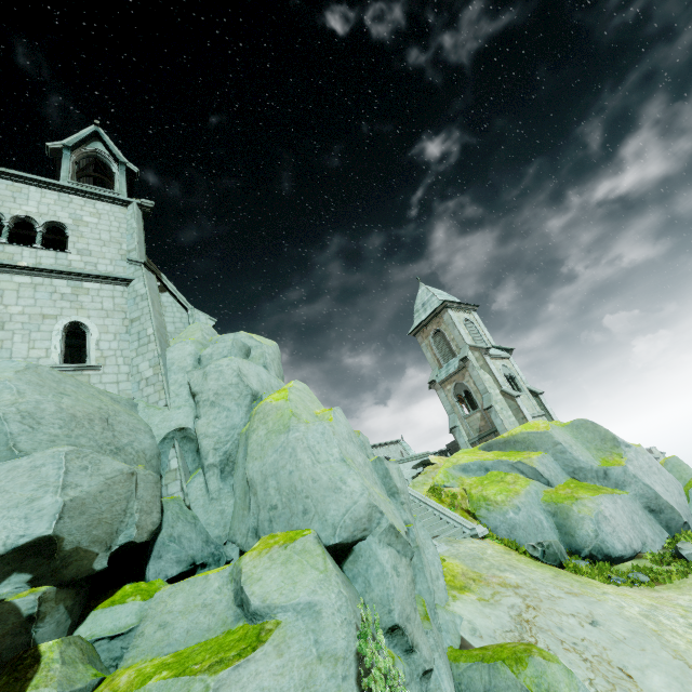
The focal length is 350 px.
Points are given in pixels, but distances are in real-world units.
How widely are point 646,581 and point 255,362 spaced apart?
17.1 meters

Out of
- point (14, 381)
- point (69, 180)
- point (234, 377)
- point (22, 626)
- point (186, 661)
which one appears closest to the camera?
point (186, 661)

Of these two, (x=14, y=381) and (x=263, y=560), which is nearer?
(x=263, y=560)

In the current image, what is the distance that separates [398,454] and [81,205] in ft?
141

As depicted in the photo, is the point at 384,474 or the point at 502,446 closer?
the point at 384,474

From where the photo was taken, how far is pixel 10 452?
6.89 m

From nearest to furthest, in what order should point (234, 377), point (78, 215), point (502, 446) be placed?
point (234, 377)
point (78, 215)
point (502, 446)

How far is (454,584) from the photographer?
35.8 feet

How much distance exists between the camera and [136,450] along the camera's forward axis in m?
9.75

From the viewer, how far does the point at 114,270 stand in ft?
48.0

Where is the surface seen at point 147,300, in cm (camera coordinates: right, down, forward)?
(-798, -185, 1391)

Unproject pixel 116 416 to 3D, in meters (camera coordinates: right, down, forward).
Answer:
(-6.53, 2.01, 9.84)

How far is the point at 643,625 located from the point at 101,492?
1408 cm

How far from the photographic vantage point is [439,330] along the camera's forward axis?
114ft

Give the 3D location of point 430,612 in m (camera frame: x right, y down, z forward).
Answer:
(2.04, 6.41, 8.32)

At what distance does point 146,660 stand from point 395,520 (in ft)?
16.7

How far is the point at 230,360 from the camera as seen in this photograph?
1198 cm

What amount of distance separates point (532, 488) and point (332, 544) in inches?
578

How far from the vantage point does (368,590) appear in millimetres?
7102

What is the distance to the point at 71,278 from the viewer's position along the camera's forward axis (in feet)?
44.1

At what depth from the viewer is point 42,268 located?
12875 millimetres

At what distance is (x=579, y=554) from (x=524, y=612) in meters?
8.01

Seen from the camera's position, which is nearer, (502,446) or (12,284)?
(12,284)
